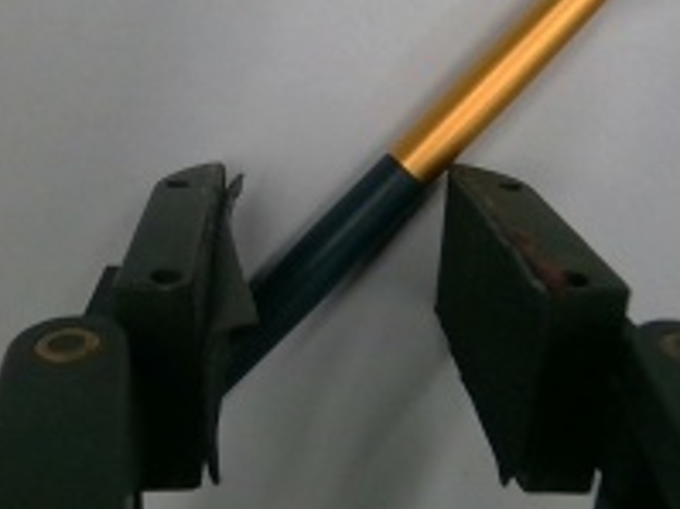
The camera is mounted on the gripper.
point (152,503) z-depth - 0.115 m
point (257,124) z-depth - 0.104 m
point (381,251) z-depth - 0.109 m
